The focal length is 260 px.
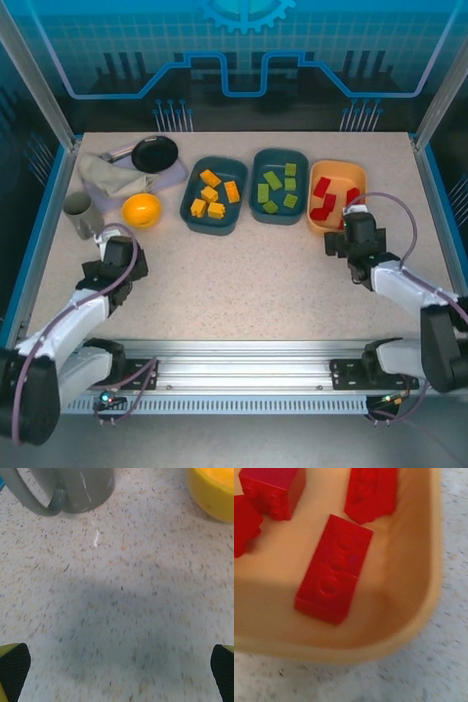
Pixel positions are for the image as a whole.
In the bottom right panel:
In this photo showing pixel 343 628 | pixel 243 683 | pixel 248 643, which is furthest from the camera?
pixel 343 628

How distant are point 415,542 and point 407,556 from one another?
11 millimetres

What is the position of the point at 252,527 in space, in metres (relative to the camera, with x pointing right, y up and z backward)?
(-0.060, 0.035, -0.160)

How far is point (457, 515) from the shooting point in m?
0.23

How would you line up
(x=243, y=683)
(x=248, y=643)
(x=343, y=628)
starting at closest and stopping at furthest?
(x=248, y=643) < (x=243, y=683) < (x=343, y=628)

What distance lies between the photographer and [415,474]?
0.589 ft

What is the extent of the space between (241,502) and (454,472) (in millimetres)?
205

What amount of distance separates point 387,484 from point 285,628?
0.400ft

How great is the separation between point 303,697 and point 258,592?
71 millimetres

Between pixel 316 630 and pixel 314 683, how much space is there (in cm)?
3.2

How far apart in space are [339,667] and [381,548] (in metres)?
0.09

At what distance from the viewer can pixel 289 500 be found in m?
0.17

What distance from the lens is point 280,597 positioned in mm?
169

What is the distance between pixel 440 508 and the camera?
0.14 metres

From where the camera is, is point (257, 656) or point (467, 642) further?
point (467, 642)

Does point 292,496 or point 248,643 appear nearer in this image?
point 248,643

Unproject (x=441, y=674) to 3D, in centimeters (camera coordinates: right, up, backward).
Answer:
(6.2, -6.1, -17.4)

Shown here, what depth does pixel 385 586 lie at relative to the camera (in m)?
0.18

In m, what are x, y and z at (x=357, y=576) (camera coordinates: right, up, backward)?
(0.004, 0.005, -0.160)

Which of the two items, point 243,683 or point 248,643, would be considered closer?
point 248,643

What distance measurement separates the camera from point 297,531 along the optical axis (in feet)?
0.62

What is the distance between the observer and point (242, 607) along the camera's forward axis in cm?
16.2

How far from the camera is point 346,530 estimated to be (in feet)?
0.56
